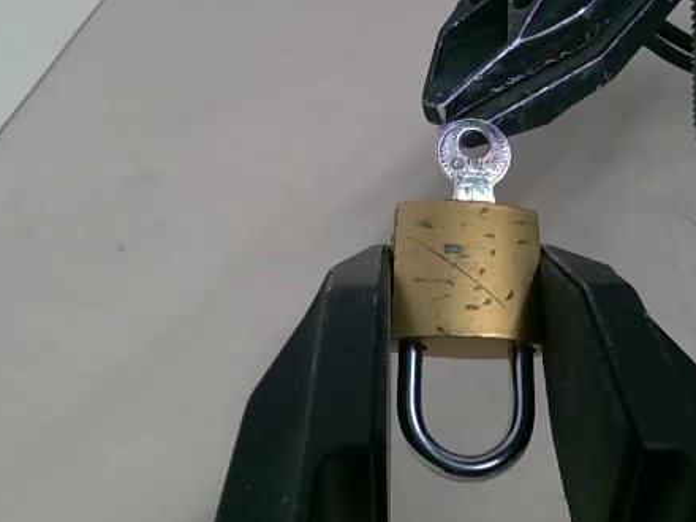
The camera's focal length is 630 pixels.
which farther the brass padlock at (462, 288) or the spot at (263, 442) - the brass padlock at (462, 288)
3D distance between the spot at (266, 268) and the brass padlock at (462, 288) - 14.5 cm
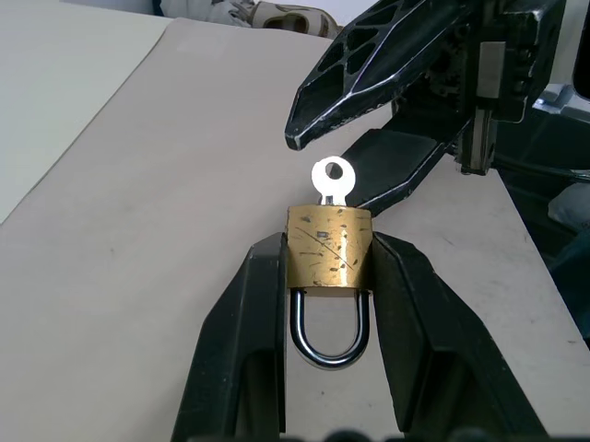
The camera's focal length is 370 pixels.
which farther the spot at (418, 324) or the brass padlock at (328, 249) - the brass padlock at (328, 249)
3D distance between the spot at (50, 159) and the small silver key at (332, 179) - 26.3 cm
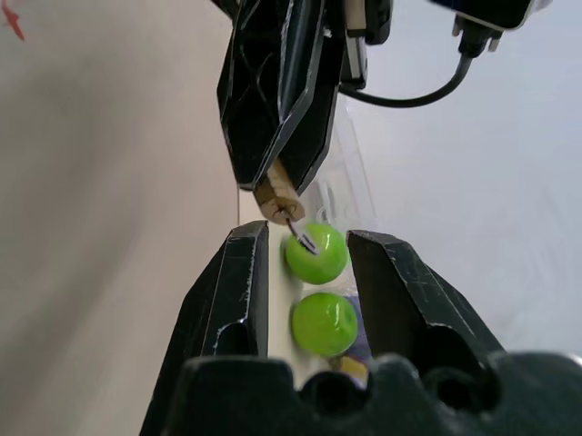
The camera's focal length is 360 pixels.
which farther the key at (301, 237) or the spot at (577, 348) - the spot at (577, 348)
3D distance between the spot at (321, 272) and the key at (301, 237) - 26.5 cm
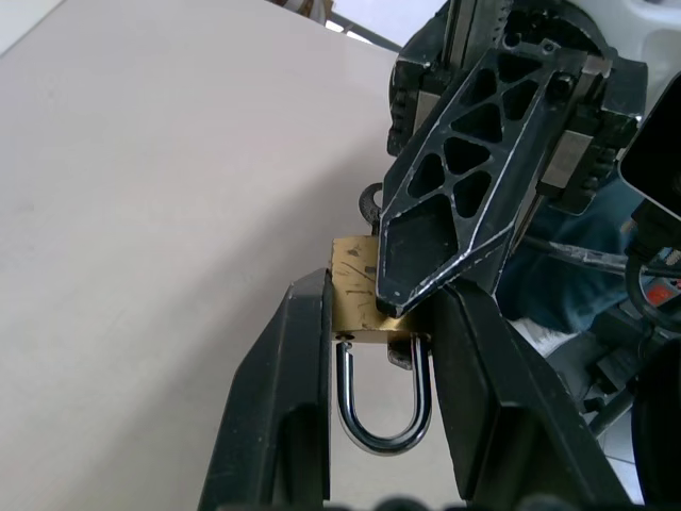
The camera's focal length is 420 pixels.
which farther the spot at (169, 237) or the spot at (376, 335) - the spot at (169, 237)
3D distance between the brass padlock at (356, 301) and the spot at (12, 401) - 16.2 cm
